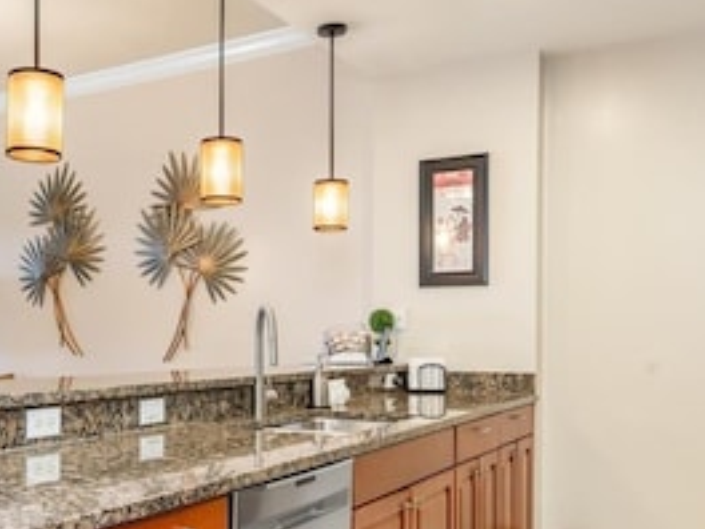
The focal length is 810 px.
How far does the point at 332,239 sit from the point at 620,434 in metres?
1.72

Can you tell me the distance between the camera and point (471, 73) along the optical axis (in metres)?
4.42

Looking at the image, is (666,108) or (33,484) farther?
(666,108)

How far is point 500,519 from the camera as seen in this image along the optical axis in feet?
11.7

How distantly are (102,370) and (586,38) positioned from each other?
319cm

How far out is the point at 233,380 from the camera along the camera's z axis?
2819 millimetres

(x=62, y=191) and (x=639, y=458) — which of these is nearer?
(x=639, y=458)

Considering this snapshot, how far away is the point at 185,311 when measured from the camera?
15.4ft

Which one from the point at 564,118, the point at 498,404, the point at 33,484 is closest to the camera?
the point at 33,484

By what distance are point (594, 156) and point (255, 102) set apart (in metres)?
1.79

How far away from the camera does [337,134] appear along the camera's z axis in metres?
4.56

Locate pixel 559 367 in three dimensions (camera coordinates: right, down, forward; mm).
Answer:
(991, 532, 4332)

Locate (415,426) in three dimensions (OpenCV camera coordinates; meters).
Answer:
(0.18, 0.52, 2.65)

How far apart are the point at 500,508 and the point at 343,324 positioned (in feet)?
4.32

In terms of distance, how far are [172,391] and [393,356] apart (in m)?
2.00

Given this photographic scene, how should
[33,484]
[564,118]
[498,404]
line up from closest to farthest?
[33,484]
[498,404]
[564,118]

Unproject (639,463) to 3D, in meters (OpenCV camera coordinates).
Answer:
(1.33, 0.97, 4.19)

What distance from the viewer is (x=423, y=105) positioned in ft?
14.7

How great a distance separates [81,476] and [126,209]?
355cm

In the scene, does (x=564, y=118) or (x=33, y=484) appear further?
(x=564, y=118)

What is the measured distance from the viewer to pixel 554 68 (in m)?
4.44

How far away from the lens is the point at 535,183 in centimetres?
427

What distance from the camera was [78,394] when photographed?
213 cm
